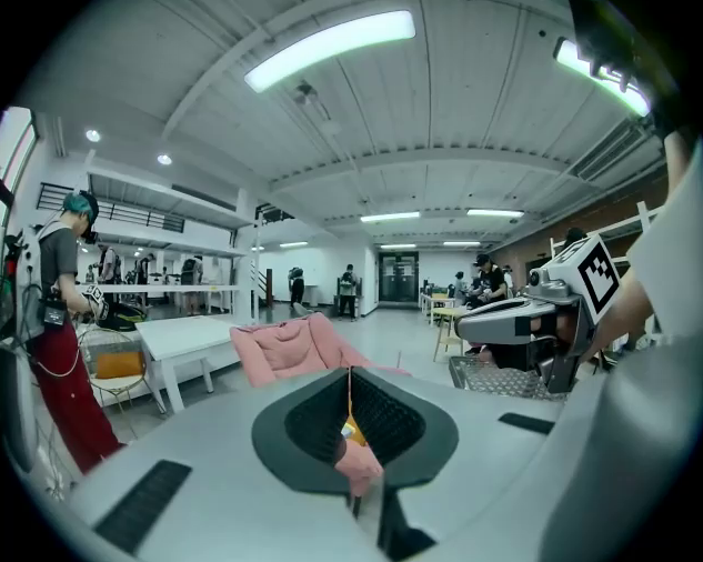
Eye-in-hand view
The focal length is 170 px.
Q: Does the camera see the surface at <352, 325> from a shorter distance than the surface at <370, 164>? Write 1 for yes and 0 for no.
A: 0
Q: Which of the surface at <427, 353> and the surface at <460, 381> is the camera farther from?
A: surface at <427, 353>
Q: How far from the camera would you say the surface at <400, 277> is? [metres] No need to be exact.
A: 5.7
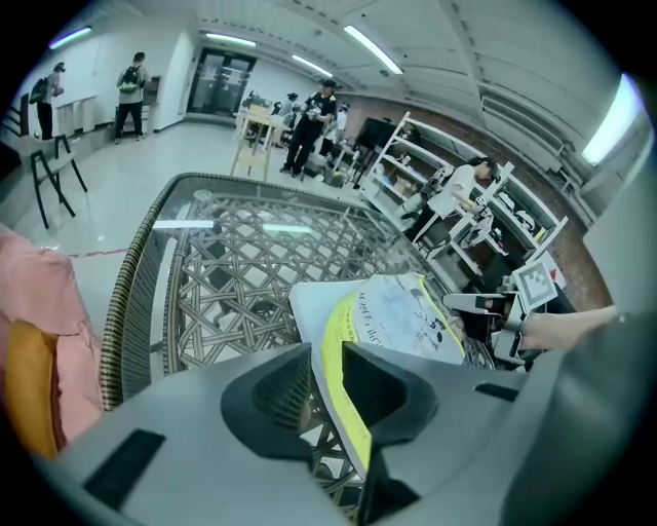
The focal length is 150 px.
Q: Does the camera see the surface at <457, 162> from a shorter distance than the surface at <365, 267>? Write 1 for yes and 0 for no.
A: 0
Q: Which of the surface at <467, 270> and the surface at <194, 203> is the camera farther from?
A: surface at <467, 270>
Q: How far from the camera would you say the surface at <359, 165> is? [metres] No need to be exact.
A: 3.4
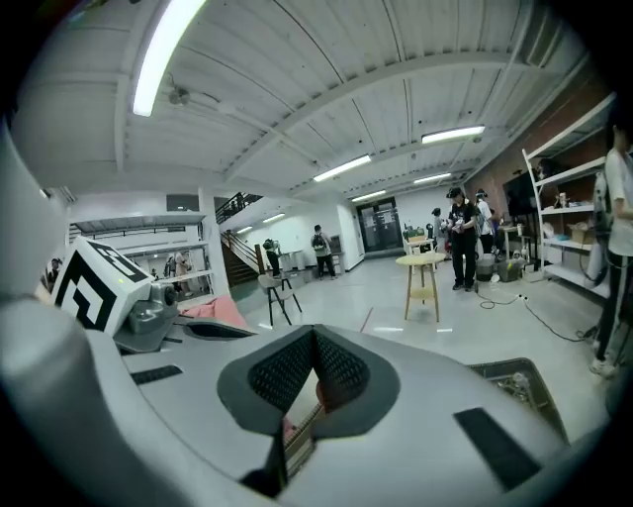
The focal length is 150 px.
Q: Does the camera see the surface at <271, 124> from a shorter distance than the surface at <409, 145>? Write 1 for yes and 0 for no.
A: 1
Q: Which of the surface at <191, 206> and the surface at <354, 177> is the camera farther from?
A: surface at <191, 206>
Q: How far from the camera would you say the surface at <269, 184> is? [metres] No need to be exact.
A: 3.8
